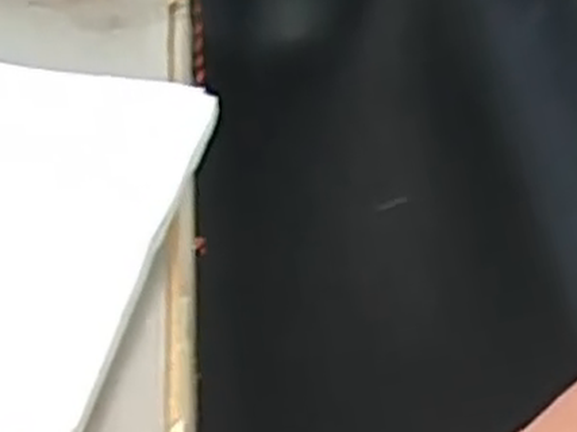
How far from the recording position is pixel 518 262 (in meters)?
2.064

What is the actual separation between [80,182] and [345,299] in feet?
4.727

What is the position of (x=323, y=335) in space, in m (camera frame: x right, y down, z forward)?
(0.066, 0.233, 1.949)

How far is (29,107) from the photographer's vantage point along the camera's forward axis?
53.0cm

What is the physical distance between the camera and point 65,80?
0.524 m

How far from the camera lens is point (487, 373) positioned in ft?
6.560

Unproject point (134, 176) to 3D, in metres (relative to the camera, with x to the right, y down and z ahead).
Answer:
(-0.085, -0.022, 0.543)

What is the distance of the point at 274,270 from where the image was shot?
1932 millimetres

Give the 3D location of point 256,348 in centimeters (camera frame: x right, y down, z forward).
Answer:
(-6.4, 25.7, 191.4)

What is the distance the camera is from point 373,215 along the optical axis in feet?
6.371

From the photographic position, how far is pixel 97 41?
57.3 cm

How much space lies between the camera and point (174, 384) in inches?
15.27

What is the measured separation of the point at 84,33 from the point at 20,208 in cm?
11.1

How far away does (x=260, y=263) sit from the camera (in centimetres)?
191.7
